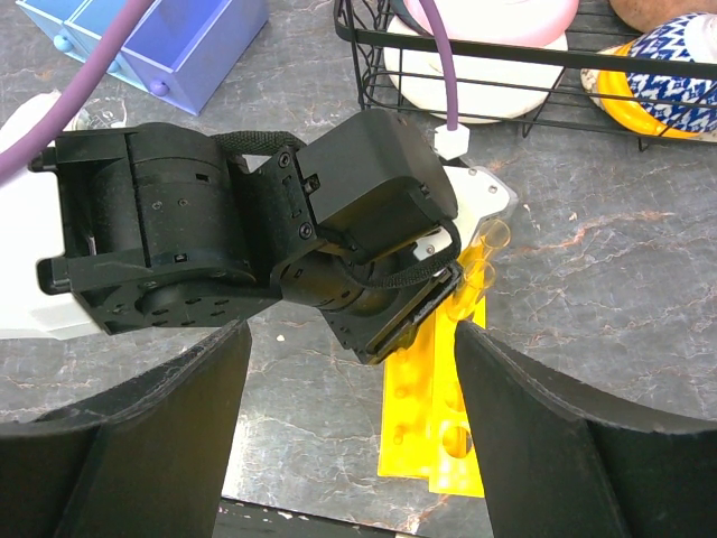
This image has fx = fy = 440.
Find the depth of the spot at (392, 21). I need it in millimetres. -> 497
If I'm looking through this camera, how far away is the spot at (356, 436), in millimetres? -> 403
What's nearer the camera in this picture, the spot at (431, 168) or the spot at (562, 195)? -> spot at (431, 168)
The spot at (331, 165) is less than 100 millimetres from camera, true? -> No.
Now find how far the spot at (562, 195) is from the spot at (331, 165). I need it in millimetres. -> 358
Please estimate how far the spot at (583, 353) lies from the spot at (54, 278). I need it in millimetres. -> 420
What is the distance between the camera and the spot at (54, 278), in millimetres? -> 144
